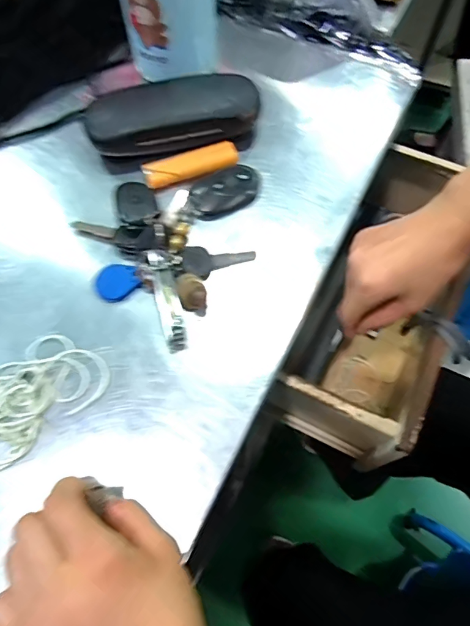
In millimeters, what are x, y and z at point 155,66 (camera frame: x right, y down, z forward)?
(-77, -239, 417)

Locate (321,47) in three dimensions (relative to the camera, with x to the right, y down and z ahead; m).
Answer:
(0.095, -0.292, 0.474)

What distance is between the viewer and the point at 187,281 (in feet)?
1.061

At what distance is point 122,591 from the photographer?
0.212m

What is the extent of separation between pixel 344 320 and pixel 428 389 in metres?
0.085

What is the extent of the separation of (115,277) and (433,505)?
96.3 cm

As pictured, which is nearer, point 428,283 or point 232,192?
point 428,283

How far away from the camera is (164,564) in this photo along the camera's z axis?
232 mm

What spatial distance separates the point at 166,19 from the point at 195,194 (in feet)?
0.510

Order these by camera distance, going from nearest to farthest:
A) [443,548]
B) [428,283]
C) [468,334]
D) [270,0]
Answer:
[428,283] → [270,0] → [468,334] → [443,548]

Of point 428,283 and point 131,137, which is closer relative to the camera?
point 428,283

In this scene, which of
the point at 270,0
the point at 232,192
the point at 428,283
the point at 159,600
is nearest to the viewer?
the point at 159,600

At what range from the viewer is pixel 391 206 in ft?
1.869

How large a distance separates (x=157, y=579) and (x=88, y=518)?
48mm

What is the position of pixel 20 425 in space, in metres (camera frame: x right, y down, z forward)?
(-0.141, 0.074, 0.283)

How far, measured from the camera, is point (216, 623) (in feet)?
3.639

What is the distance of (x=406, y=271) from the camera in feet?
1.058

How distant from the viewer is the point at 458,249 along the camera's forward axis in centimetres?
31.0

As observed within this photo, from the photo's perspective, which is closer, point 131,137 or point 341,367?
point 131,137

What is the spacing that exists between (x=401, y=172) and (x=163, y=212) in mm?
291

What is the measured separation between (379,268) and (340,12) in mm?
305

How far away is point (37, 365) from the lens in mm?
301

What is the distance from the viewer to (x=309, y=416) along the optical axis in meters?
0.426
